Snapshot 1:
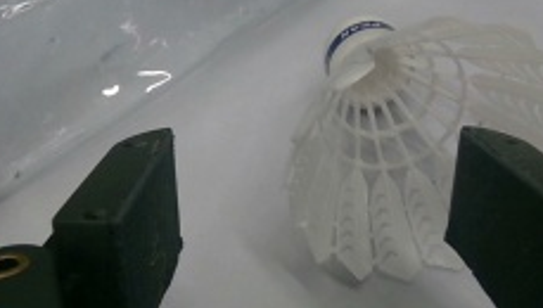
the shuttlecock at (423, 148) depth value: 5.9 inches
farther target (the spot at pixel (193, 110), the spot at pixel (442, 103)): The spot at pixel (193, 110)
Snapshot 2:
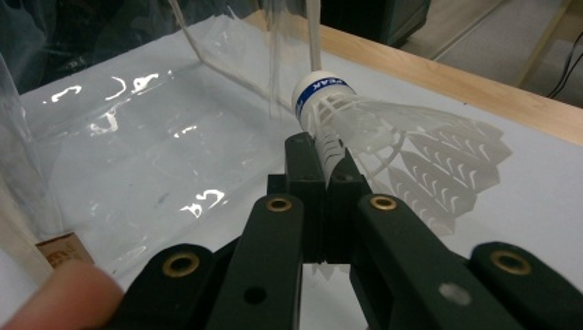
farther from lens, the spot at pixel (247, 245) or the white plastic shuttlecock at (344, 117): The white plastic shuttlecock at (344, 117)
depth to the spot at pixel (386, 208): 2.9 inches
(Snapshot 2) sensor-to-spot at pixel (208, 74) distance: 14.6 inches
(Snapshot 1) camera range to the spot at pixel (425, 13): 7.5 inches
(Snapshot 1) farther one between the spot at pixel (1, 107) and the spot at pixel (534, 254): The spot at pixel (1, 107)
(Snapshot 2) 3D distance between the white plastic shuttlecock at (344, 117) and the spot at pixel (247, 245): 3.4 inches
